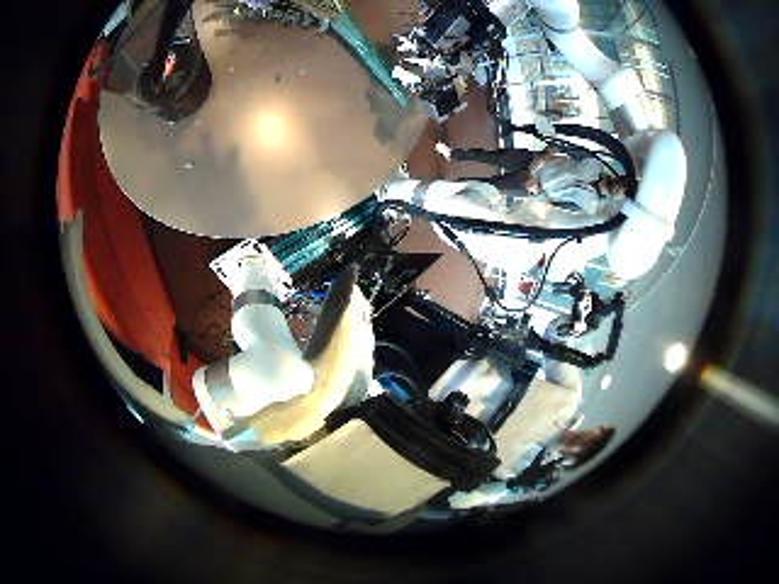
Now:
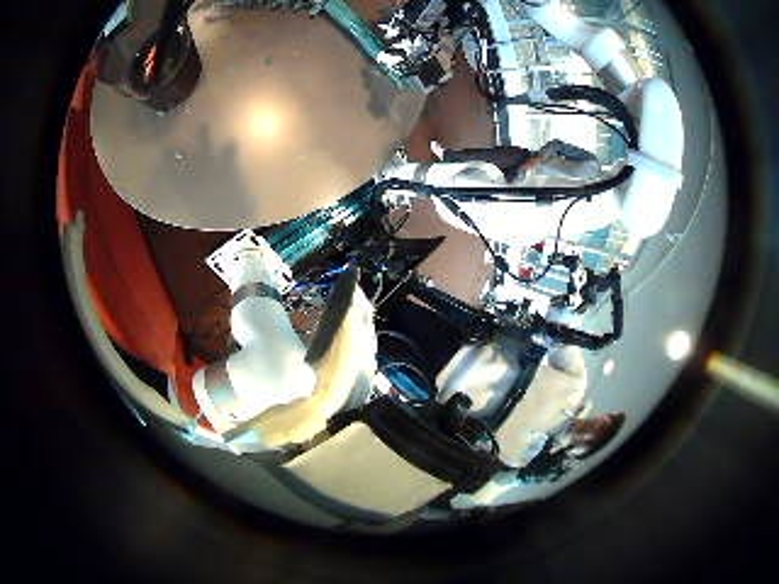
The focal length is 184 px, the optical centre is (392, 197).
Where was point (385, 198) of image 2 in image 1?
[386, 212]
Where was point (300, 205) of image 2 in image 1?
[304, 217]
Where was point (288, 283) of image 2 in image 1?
[288, 290]
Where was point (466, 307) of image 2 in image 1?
[462, 322]
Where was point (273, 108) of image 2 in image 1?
[280, 124]
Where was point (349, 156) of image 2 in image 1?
[352, 172]
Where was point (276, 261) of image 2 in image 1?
[277, 269]
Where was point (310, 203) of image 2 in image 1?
[313, 215]
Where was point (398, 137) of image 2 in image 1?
[399, 154]
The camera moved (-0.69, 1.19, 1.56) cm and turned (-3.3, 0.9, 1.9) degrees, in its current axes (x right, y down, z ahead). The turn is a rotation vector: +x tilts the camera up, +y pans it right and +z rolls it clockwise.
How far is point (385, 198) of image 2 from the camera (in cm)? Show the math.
Same point in image 1: (386, 212)
Lens distortion: small
Without the rotation = (386, 212) rotated by (3.3, -0.9, -1.9) degrees = (383, 202)
Shift in y = 202 − 198 = 4 px, too small to triangulate
Estimated depth ≈ 56.0 cm
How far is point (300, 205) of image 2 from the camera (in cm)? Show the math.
Same point in image 1: (304, 217)
Lens distortion: small
Without the rotation = (304, 217) rotated by (3.3, -0.9, -1.9) degrees = (301, 209)
Shift in y = 209 − 205 = 4 px, too small to triangulate
Estimated depth ≈ 33.0 cm
